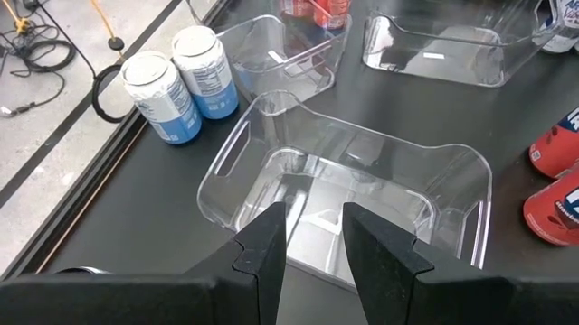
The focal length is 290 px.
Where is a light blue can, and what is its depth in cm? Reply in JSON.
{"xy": [200, 58], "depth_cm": 35.4}
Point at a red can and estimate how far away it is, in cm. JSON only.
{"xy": [554, 153], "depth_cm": 35.7}
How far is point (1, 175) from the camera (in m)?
1.408
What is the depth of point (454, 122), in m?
0.436
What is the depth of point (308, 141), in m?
0.391
